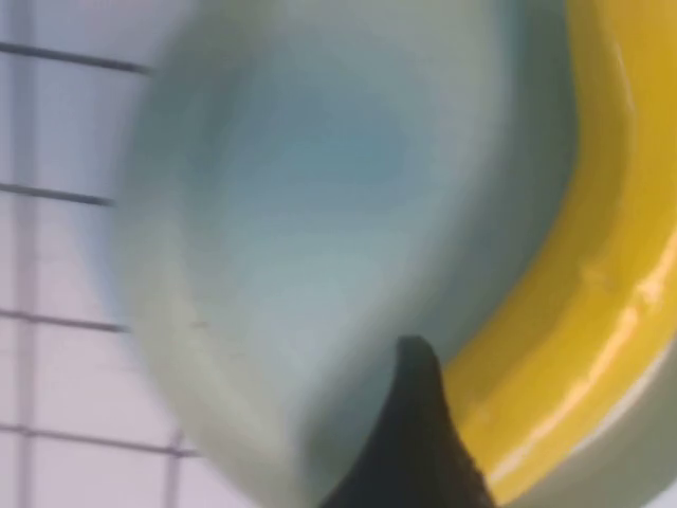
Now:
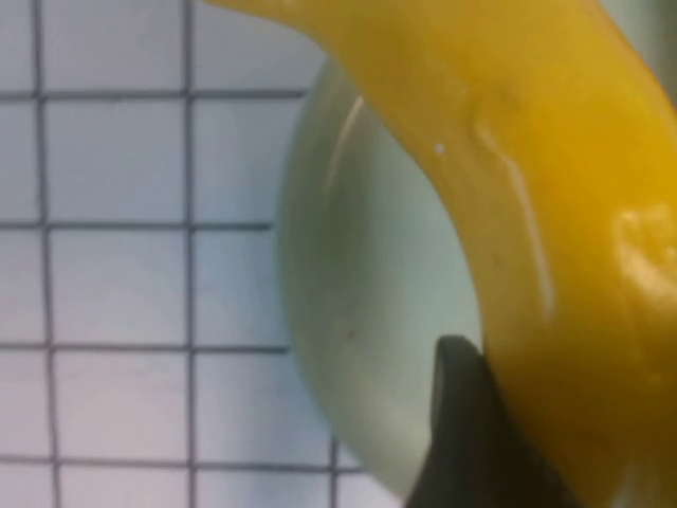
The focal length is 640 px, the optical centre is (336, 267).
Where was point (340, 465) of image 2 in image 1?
[182, 448]
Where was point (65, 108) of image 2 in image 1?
out of view
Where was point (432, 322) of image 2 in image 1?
[292, 320]
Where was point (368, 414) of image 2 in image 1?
[214, 403]
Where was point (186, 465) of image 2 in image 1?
[17, 429]
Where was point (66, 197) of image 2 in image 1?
out of view
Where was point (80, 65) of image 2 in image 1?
out of view
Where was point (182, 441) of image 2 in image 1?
[19, 406]
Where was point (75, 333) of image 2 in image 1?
out of view
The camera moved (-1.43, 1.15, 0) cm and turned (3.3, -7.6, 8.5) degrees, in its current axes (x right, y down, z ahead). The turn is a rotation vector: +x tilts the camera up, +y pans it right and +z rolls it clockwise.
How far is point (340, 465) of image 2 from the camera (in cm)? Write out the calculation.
Match in image 1: (182, 448)
Lens distortion: small
With the camera's turn undone = (182, 448) rotated by (-3.3, 7.6, -8.5) degrees = (298, 499)
Disparity in x = 298 - 340 = -42 px
Pixels from centre = 298 - 336 = -38 px
Depth = (focal length * move right - pixels from centre * move ahead) / disparity = (640 * (-1.43) - (-38) * 0) / (-42) = (-915.2 - 0) / (-42) = -915.2 / (-42) = 21.8 cm
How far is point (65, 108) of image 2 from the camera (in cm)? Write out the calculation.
Match in image 1: out of view, so can't triangulate
Estimated depth ~ 21.7 cm
